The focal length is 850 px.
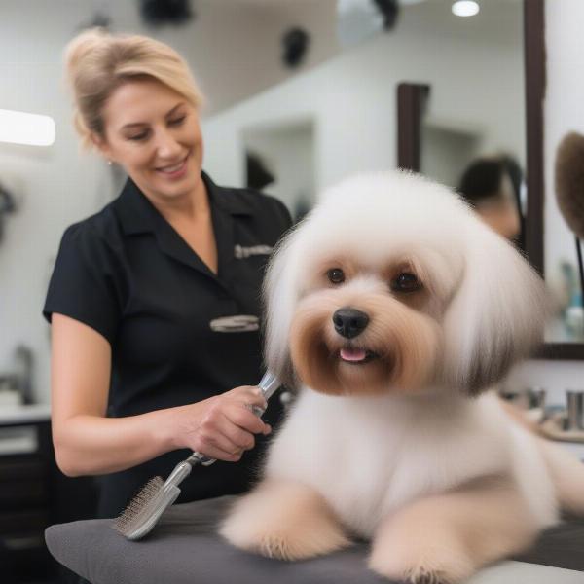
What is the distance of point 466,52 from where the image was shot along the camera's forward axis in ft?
7.74

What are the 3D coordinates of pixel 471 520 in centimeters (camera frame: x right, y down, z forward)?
(19, 24, 90)

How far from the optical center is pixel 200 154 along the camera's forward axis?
1491 mm

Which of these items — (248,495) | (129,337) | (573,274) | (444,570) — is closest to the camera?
(444,570)

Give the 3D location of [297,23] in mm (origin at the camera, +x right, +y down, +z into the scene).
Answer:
(19, -933, 2959)

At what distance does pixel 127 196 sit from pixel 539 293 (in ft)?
2.51

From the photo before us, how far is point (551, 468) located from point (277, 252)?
1.61ft

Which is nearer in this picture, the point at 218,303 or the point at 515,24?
the point at 218,303

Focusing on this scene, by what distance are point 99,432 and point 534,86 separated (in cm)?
161

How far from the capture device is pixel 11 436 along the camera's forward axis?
2902 mm

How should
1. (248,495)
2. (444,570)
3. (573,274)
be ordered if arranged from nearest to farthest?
(444,570)
(248,495)
(573,274)

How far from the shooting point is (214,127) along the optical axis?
9.85 ft

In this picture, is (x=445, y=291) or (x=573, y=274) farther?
(x=573, y=274)

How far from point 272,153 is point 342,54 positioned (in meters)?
0.39

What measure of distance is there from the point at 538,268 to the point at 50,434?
1717mm

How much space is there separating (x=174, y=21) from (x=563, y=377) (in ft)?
6.35

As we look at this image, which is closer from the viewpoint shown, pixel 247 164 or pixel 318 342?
pixel 318 342

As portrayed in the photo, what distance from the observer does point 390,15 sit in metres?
2.57

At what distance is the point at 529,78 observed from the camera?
228 centimetres

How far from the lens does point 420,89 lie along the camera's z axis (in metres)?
2.49

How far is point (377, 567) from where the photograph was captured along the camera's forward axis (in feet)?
2.69

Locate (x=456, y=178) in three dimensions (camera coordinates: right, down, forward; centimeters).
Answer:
(46, -32, 238)

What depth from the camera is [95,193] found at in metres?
3.13
